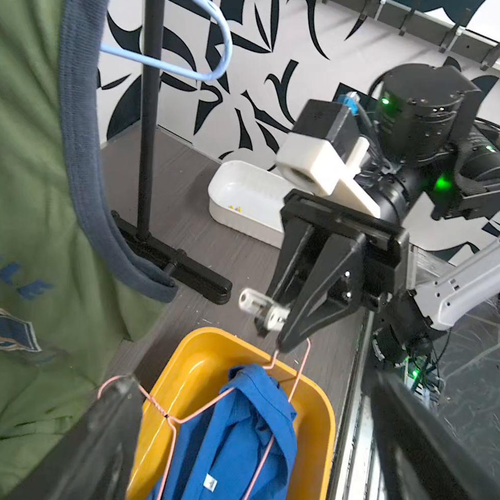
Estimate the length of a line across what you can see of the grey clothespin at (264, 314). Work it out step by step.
True size ≈ 3.4 cm
Endpoints: (238, 299), (283, 326)
Size in the image = √((283 − 238)² + (326 − 299)²) = 52 px
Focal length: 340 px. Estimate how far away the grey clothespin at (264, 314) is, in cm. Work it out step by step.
Depth = focal length × true size ÷ size in the image = 340 × 3.4 ÷ 52 = 22.2 cm
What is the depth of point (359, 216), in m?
0.25
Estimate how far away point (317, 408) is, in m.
0.51
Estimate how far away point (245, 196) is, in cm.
85.6
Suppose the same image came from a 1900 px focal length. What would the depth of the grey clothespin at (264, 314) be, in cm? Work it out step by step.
Depth = focal length × true size ÷ size in the image = 1900 × 3.4 ÷ 52 = 124.2 cm
